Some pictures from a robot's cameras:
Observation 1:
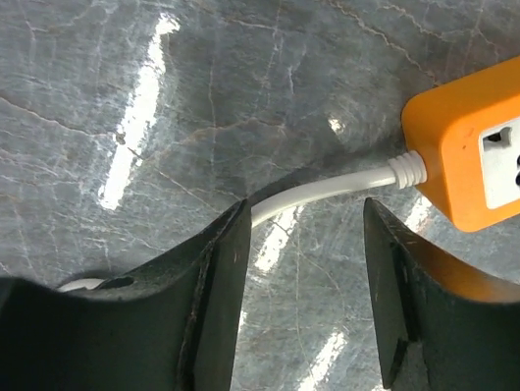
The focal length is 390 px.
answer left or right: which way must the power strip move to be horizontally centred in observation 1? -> left
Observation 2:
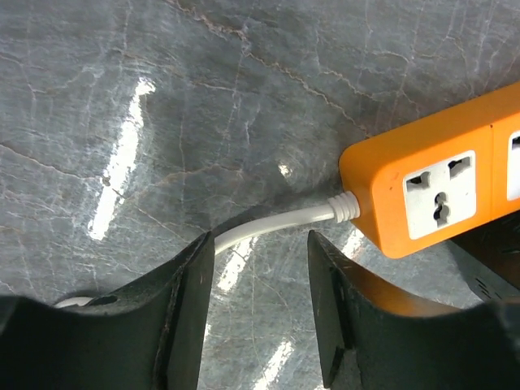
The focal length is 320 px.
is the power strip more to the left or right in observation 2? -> right
